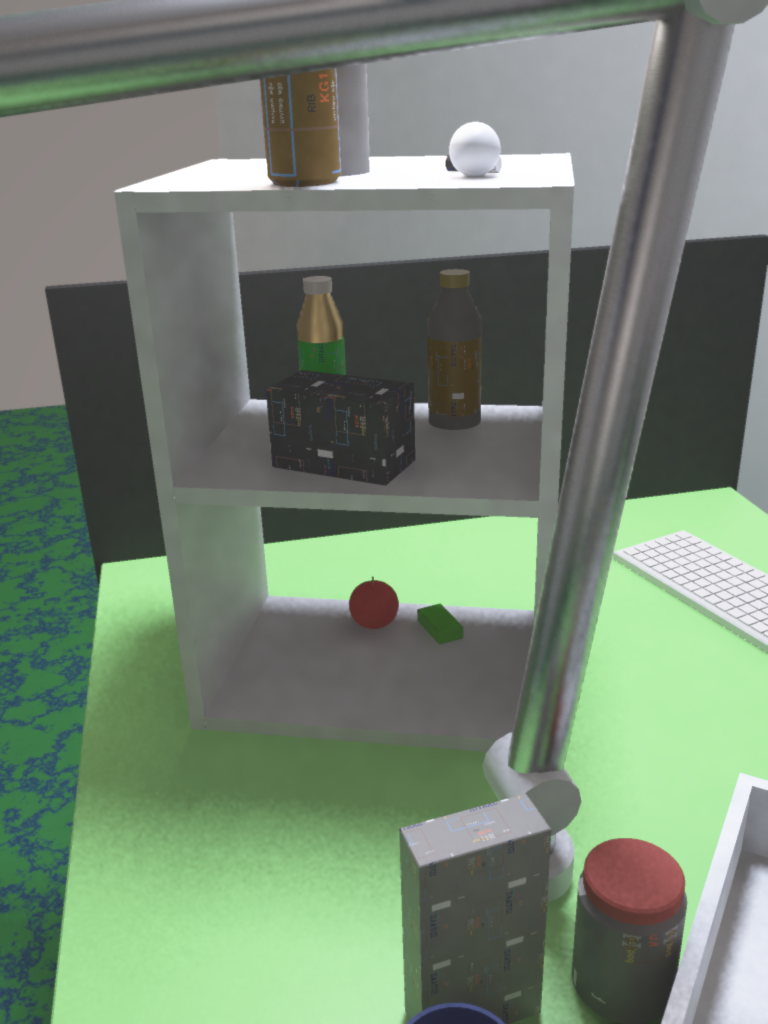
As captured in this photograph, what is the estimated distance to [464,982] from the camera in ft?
2.21

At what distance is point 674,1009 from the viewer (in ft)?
2.08

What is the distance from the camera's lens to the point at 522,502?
0.86 metres

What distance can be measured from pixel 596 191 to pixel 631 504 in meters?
2.15

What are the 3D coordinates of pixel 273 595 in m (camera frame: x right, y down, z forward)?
(-0.148, 0.112, 1.290)

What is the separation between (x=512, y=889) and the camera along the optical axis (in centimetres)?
65.2

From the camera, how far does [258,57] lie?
0.50m

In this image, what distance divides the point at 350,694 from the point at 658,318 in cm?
57.8

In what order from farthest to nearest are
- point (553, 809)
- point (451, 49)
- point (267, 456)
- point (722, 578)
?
point (722, 578) → point (267, 456) → point (553, 809) → point (451, 49)

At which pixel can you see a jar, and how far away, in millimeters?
(628,930), 665 millimeters

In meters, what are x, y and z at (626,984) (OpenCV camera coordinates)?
(0.172, 0.335, 0.684)

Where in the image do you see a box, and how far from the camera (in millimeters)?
(476, 909), 648 millimeters

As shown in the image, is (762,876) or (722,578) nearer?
(762,876)

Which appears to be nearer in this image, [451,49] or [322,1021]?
[451,49]

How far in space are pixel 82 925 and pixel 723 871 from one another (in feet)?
1.71

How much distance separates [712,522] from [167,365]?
2.959ft

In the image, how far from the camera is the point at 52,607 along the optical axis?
303.7 cm

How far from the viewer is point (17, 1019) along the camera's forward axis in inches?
67.92

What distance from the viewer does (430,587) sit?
1.30 metres
